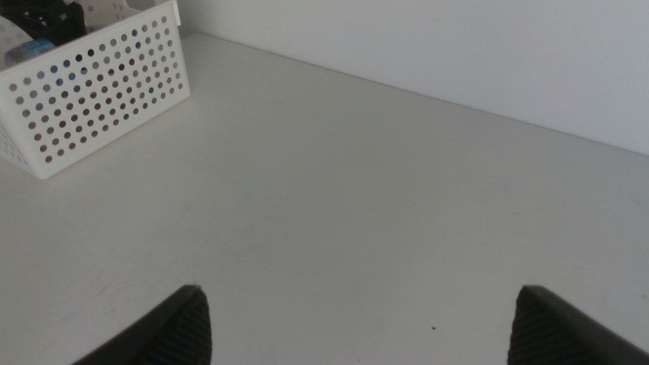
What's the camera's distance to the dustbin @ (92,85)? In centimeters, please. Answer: Roughly 61.1 cm from the viewpoint.
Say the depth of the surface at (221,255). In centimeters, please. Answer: I'd estimate 50.4 cm.
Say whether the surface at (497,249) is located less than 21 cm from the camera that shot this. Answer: No.
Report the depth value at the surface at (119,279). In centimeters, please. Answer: That's 48.9 cm.
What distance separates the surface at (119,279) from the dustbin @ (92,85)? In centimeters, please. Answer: Somewhere around 25.5 cm.
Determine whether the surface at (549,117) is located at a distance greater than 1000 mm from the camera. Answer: No.
